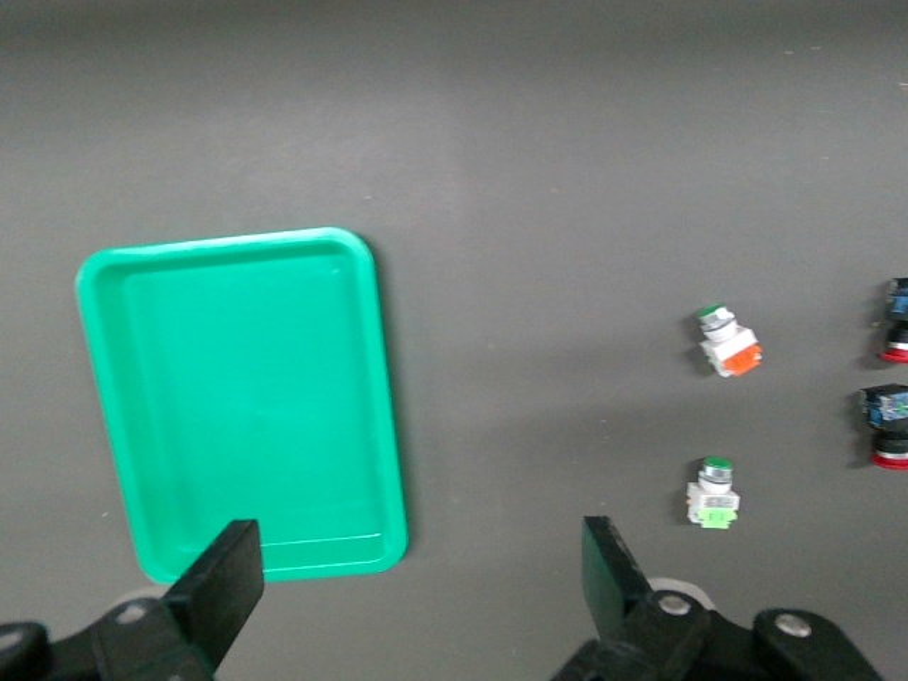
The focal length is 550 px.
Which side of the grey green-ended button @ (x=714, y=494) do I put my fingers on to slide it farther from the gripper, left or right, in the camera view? Left.
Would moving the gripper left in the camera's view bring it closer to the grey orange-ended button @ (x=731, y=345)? No.
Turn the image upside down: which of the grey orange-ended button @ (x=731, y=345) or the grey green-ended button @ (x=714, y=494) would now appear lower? The grey orange-ended button.
